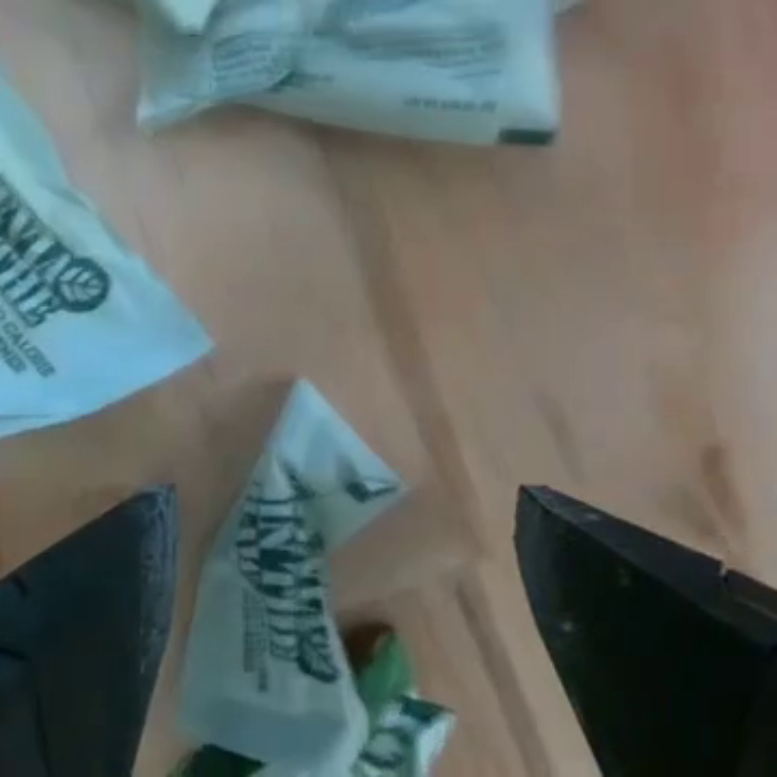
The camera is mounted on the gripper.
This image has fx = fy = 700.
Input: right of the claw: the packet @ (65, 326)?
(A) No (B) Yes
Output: A
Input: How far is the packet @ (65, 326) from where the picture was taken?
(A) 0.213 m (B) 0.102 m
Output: B
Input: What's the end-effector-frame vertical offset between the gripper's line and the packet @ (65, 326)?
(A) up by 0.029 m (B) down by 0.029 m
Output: A
